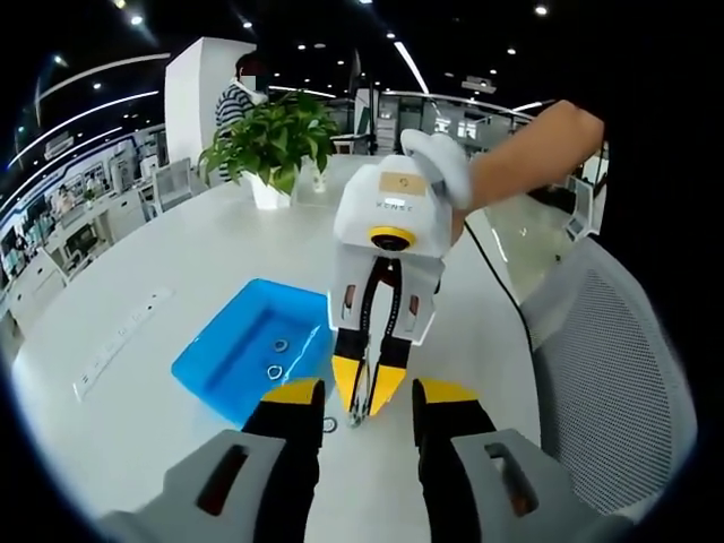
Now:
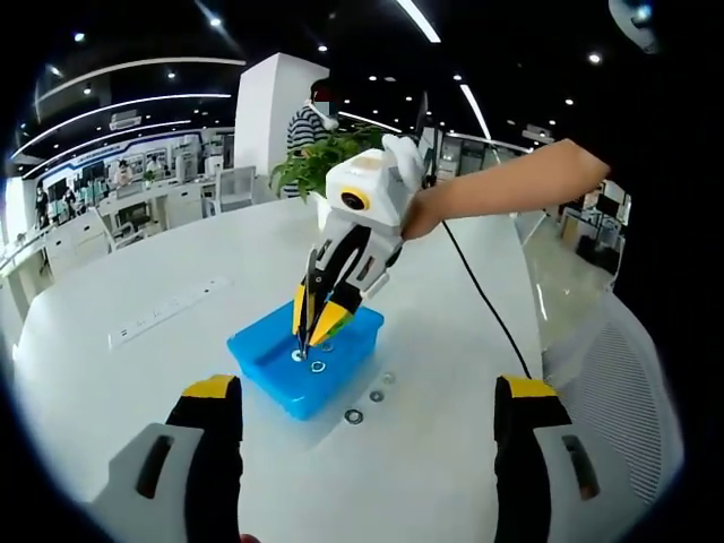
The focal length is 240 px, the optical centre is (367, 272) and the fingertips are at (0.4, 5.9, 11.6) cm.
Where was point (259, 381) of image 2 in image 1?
[211, 404]
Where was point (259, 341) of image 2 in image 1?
[206, 357]
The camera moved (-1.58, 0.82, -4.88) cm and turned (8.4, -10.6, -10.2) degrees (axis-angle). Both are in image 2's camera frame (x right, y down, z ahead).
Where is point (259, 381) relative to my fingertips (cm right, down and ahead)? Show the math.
Match in image 1: (211, 404)
Lens distortion: too large to triangulate
Depth ≈ 21.4 cm
Right of the camera ≈ -11.3 cm
Down from the camera ≈ 11.4 cm
From the fingertips = (right, down, depth) − fingertips = (-11.3, 11.4, 21.4) − (0.4, 5.9, 11.6) = (-11.7, 5.5, 9.8) cm
If I closed now, would that point be between the fingertips? no
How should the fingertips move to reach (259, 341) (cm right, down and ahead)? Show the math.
Match in image 1: (206, 357)
Lens distortion: too large to triangulate
Depth ≈ 27.4 cm
Right of the camera ≈ -13.7 cm
Down from the camera ≈ 8.7 cm
From the fingertips = (right, down, depth) − fingertips = (-13.7, 8.7, 27.4) − (0.4, 5.9, 11.6) = (-14.1, 2.8, 15.8) cm
If I closed now, would that point be between the fingertips? no
